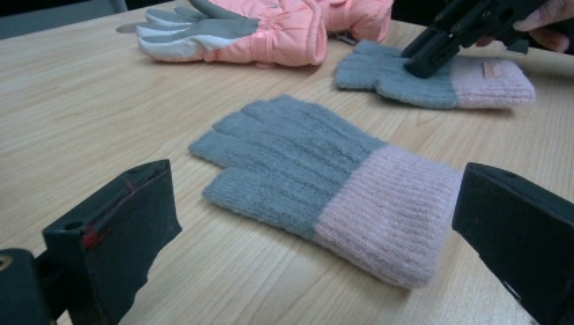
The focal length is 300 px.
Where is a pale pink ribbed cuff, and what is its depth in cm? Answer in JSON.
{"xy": [383, 225], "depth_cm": 13.4}
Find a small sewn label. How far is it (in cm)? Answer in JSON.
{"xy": [490, 68], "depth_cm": 25.3}
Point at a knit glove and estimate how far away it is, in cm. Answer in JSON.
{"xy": [316, 179], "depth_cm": 16.3}
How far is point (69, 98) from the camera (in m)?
0.255
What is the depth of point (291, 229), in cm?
14.6
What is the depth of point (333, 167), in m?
0.170
